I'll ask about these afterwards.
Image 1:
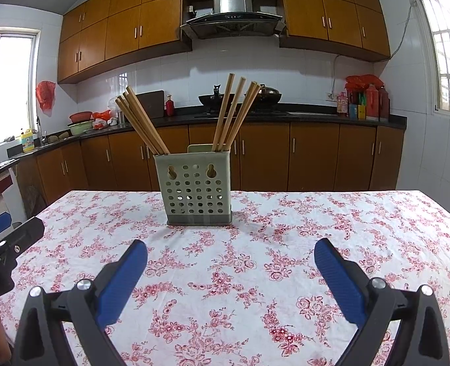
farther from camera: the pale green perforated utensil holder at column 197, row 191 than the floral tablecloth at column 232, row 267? yes
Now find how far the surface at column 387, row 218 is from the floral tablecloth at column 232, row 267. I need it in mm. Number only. 361
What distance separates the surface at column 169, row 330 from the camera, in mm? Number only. 173
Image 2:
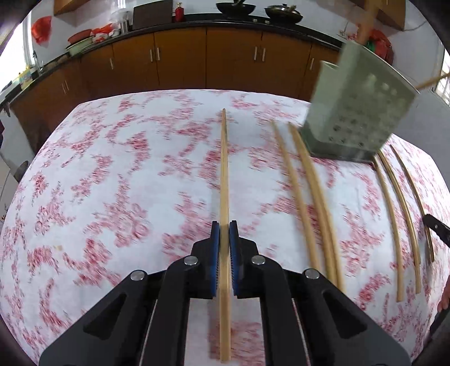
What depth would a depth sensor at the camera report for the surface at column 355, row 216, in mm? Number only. 138
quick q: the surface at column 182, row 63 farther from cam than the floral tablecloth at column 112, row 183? yes
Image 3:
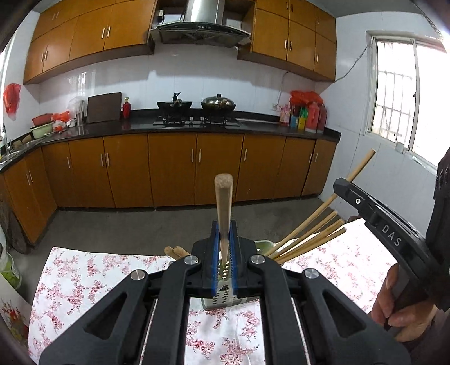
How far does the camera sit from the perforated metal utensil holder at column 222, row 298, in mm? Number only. 261
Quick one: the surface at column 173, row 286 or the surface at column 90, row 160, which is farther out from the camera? surface at column 90, row 160
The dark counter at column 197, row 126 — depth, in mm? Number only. 1247
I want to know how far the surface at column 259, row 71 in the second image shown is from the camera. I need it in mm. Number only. 1061
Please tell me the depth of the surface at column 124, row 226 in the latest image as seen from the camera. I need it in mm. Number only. 1240
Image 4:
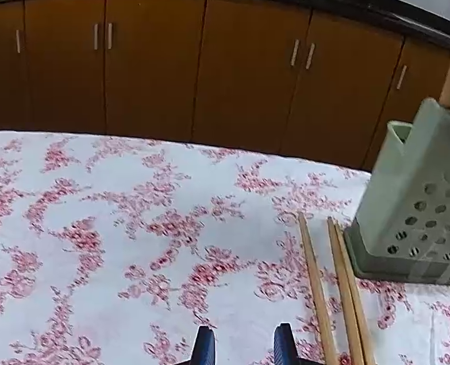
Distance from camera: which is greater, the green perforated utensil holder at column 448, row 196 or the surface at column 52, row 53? surface at column 52, row 53
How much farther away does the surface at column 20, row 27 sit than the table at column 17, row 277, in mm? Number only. 988
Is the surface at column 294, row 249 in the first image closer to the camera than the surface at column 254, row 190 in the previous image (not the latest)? yes
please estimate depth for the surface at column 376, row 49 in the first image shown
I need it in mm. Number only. 1179
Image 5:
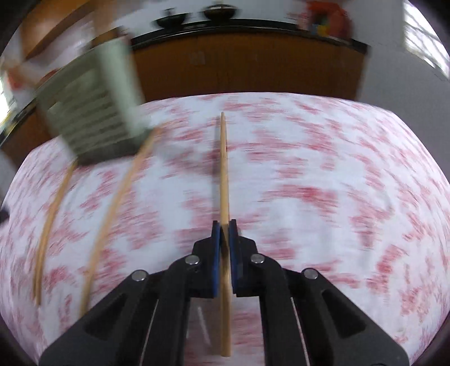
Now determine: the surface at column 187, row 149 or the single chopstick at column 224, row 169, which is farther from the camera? surface at column 187, row 149
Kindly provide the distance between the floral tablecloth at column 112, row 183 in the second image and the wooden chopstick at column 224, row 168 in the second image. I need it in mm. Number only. 113
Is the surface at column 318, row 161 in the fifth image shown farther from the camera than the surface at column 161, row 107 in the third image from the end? no
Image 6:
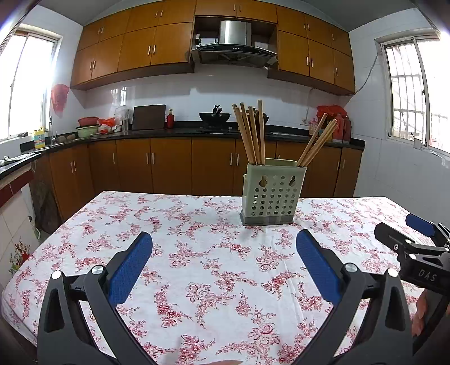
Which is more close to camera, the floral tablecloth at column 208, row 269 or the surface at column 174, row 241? floral tablecloth at column 208, row 269
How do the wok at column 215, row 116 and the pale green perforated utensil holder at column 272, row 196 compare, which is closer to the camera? pale green perforated utensil holder
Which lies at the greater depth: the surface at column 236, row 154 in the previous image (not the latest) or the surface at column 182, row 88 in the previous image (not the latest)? surface at column 182, row 88 in the previous image (not the latest)
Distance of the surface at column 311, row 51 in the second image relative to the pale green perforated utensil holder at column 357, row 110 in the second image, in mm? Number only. 1244
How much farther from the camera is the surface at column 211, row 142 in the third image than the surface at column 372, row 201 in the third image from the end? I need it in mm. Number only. 1068
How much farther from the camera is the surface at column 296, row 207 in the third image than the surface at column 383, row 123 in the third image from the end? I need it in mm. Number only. 389
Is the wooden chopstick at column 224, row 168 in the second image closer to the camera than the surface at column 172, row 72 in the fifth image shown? yes
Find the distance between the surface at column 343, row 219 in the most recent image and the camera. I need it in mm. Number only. 402
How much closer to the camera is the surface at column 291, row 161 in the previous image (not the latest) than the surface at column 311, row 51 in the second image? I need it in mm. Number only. 690
